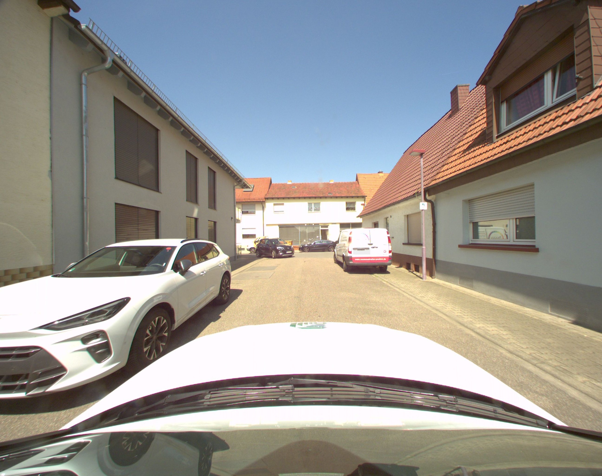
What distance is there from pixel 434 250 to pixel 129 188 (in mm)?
10065

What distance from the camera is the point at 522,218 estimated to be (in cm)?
532

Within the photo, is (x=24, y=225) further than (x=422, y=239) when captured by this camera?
No

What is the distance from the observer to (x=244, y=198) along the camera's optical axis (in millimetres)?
28006

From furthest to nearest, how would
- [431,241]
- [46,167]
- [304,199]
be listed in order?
1. [304,199]
2. [431,241]
3. [46,167]

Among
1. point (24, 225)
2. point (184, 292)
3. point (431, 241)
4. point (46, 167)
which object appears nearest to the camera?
point (184, 292)

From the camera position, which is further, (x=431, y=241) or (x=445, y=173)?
(x=431, y=241)

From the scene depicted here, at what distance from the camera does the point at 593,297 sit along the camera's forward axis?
142 inches

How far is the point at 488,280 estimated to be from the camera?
5710 millimetres

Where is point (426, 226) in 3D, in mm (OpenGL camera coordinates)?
(4681, 407, -8669)

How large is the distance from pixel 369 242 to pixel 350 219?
19220mm

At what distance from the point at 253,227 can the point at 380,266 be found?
2080 centimetres

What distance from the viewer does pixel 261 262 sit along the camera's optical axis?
1527 centimetres

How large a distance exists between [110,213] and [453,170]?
9.81 meters

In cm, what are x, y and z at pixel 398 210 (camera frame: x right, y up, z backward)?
(466, 127, -1129)

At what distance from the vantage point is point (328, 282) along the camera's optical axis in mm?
7484

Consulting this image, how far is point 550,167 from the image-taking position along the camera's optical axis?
426 centimetres

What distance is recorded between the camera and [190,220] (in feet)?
33.8

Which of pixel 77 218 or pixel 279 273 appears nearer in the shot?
pixel 77 218

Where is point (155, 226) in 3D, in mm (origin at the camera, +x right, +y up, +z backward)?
(-5218, 354, -7826)

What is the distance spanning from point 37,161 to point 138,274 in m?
3.74

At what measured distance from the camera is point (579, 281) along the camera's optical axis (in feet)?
12.6

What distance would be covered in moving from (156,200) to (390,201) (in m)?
10.3
